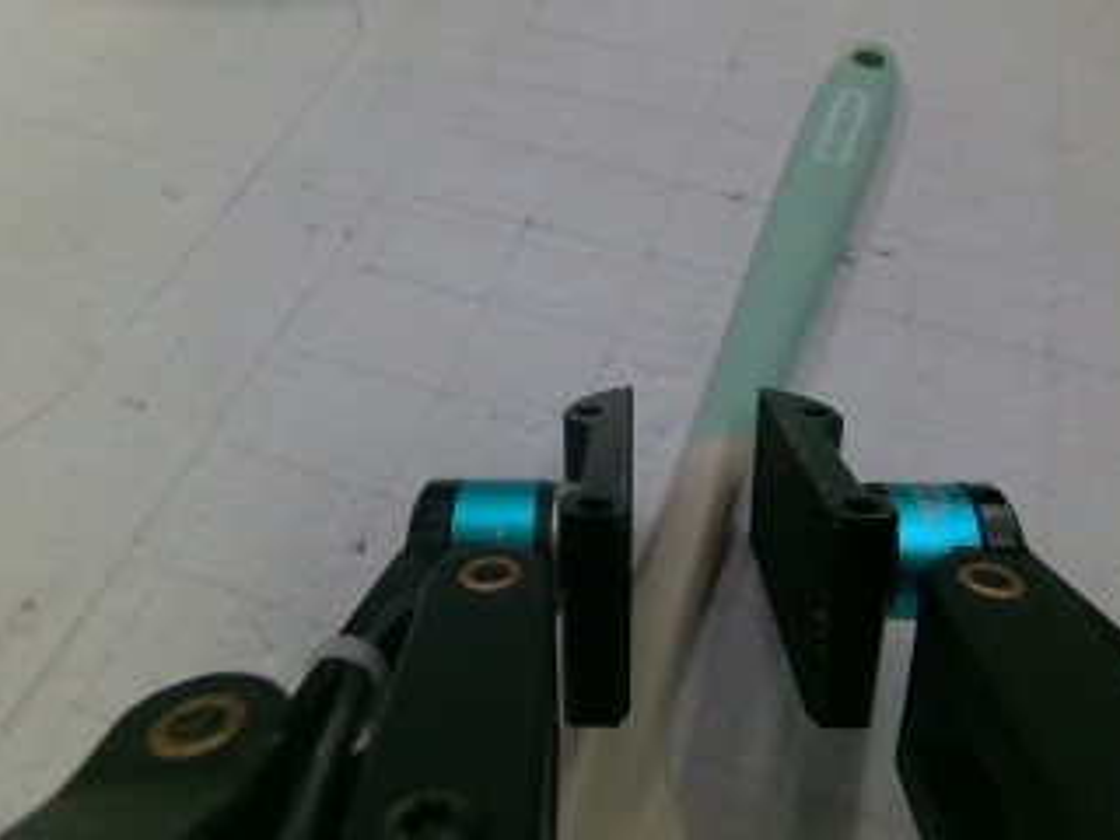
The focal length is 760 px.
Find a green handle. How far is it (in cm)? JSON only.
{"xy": [841, 131], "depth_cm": 15.1}
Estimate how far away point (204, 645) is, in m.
0.10
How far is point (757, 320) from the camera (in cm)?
12.7
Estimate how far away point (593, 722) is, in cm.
7.5
